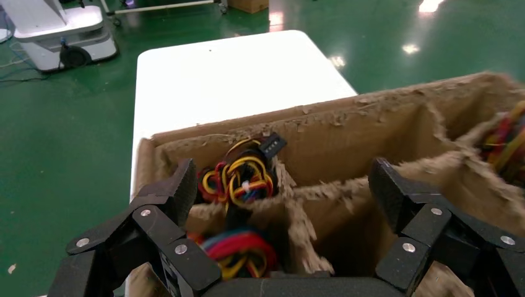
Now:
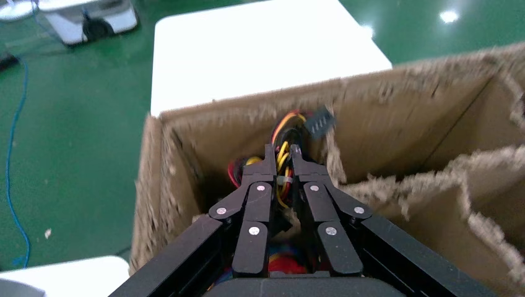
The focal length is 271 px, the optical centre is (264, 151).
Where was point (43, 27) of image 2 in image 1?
[17, 54]
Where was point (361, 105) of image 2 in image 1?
[320, 128]
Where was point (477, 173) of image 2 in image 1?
[410, 180]
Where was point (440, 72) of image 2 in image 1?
[381, 101]
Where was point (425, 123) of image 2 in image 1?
[376, 142]
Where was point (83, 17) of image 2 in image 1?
[61, 45]
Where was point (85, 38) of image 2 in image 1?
[61, 65]
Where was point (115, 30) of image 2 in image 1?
[93, 58]
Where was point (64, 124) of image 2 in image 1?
[35, 151]
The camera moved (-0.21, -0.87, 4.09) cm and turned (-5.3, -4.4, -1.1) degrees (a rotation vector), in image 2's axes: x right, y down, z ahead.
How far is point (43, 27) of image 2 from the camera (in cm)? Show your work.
Same point in image 1: (17, 54)
Lens distortion: small
With the camera's turn undone = (17, 54) rotated by (5.3, 4.4, 1.1) degrees = (46, 28)
Disparity in x = 46 - 43 = 3 px, too small to triangulate
Estimated depth ≈ 234.8 cm
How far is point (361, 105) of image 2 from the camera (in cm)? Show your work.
Same point in image 1: (320, 128)
Lens distortion: small
With the camera's turn undone = (320, 128) rotated by (5.3, 4.4, 1.1) degrees = (344, 103)
Disparity in x = 344 - 361 = -17 px
Pixels from centre = 344 - 264 = 80 px
Depth = (focal length × move right - pixels from centre × move ahead) / disparity = (271 × (-0.21) - 80 × 4.09) / (-17) = (-56.91 - 327.2) / (-17) = -384.11 / (-17) = 22.6 cm
